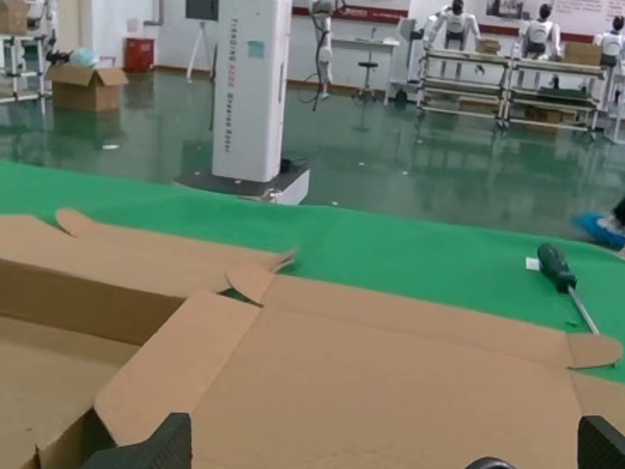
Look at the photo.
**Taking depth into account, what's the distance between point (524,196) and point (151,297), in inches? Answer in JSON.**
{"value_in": 139.6}

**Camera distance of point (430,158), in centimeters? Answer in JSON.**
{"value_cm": 432.1}

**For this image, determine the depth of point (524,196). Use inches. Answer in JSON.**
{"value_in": 143.1}

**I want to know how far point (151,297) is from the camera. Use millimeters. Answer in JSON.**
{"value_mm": 466}

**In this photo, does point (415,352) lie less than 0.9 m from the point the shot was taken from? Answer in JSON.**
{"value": true}

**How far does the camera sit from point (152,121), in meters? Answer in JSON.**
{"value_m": 4.898}

